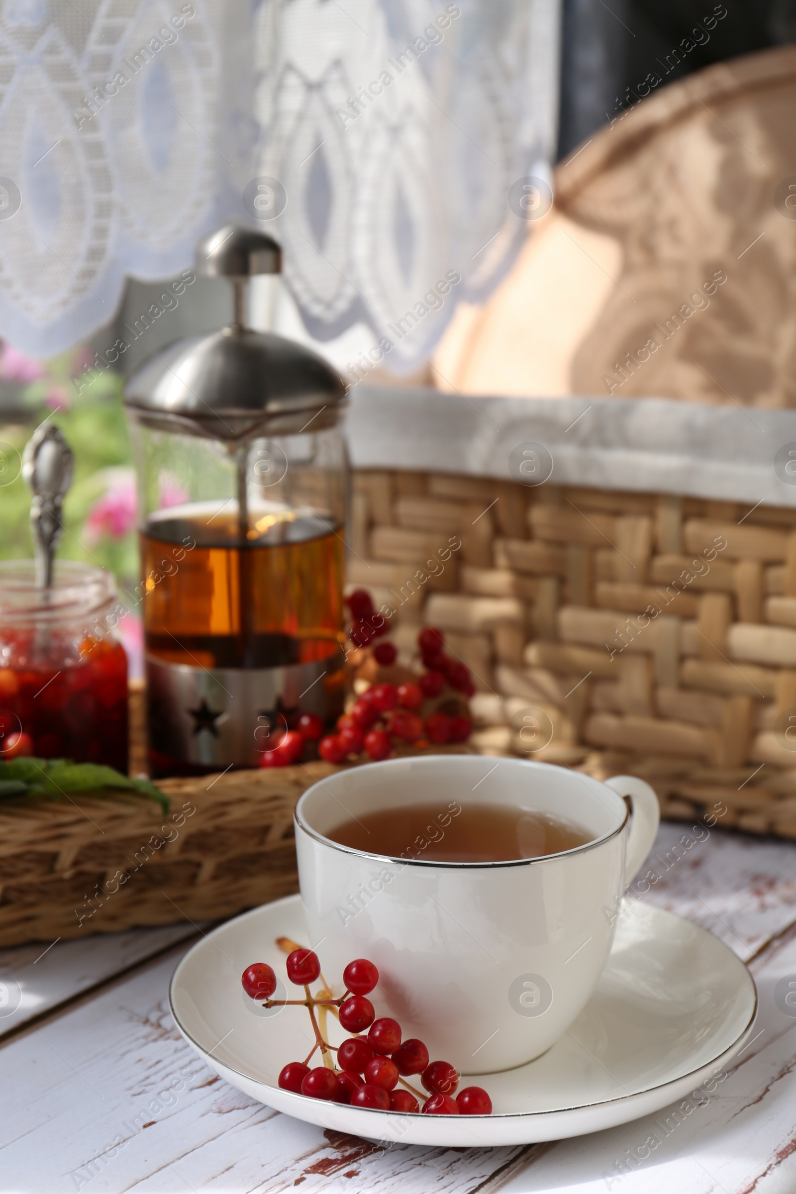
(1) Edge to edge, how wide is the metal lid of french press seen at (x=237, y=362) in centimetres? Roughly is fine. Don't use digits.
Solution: Seven centimetres
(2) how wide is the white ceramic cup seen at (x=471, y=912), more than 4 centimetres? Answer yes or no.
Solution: Yes
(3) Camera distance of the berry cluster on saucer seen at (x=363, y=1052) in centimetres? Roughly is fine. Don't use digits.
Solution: Forty-six centimetres
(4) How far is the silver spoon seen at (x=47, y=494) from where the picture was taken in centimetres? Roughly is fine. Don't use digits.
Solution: Sixty-one centimetres
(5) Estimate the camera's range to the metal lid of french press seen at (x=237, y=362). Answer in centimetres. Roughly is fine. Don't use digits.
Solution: Sixty centimetres
